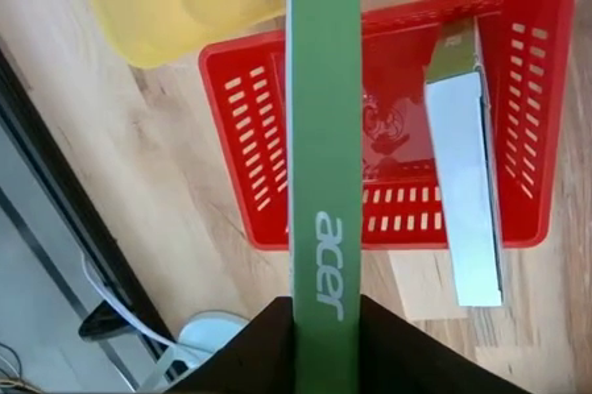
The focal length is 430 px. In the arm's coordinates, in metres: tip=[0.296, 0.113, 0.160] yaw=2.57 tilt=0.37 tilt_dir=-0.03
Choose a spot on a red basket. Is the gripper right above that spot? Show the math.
Red basket: at (389, 212)
Spot straight below the gripper: (325, 316)
Offset right in the image ≈ 0.003 m
Offset up in the image ≈ -0.037 m (measured parallel to the ground, though from here the point appears above the landing spot)
Image right, in the arm's axes = (cos(yaw), sin(yaw)) = (cos(2.57), sin(2.57)) = (-0.841, 0.541)
Image up, in the arm's axes = (-sin(yaw), cos(yaw)) = (-0.541, -0.841)
Move = offset right · image right + offset up · image up = 0.003 · (-0.841, 0.541) + (-0.037) · (-0.541, -0.841) = (0.017, 0.033) m
Goal = tip + move = (0.296, 0.113) + (0.017, 0.033) = (0.313, 0.146) m
Length of the move = √(0.017² + 0.033²) = 0.037 m
Lined up (within 0.02 m)? 0.037 ≥ 0.02, so no
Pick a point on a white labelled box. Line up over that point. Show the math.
White labelled box: at (468, 173)
Spot straight below the gripper: (325, 316)
Offset right in the image ≈ 0.031 m
Offset up in the image ≈ 0.024 m
Image right, in the arm's axes = (cos(yaw), sin(yaw)) = (cos(2.57), sin(2.57)) = (-0.841, 0.541)
Image up, in the arm's axes = (-sin(yaw), cos(yaw)) = (-0.541, -0.841)
Move = offset right · image right + offset up · image up = 0.031 · (-0.841, 0.541) + 0.024 · (-0.541, -0.841) = (-0.039, -0.003) m
Goal = tip + move = (0.296, 0.113) + (-0.039, -0.003) = (0.257, 0.110) m
Length of the move = √((-0.039)² + (-0.003)²) = 0.039 m
Lined up before the move (within 0.02 m)? 0.039 ≥ 0.02, so no
